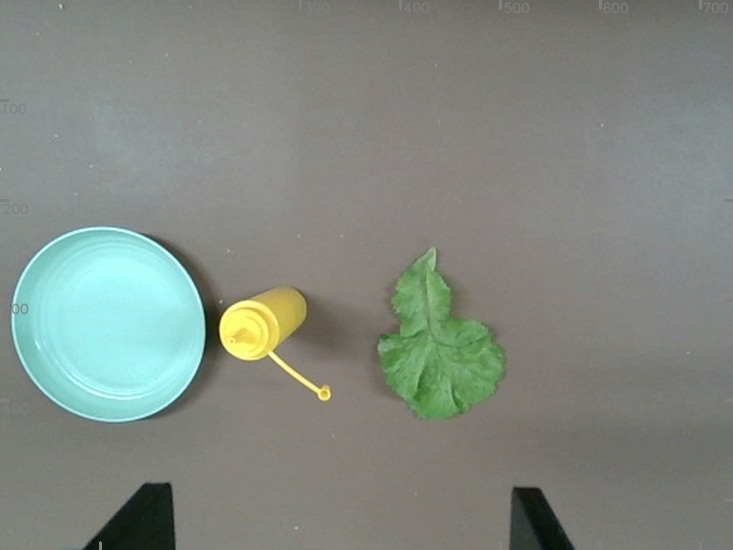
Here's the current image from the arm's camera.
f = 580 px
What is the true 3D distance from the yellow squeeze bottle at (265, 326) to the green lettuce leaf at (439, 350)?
20.1 cm
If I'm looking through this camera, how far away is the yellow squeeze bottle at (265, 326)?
44.4 cm
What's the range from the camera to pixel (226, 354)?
60.1 cm
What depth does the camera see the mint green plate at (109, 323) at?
60.0 cm
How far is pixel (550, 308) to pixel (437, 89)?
24.4 cm
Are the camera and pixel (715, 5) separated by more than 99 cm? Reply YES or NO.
NO
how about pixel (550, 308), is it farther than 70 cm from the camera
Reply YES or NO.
NO
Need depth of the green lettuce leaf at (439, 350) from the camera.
57.3 cm
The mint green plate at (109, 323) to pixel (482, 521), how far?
44.2 cm
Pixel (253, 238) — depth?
58.9 cm
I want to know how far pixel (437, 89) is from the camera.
56.4 cm
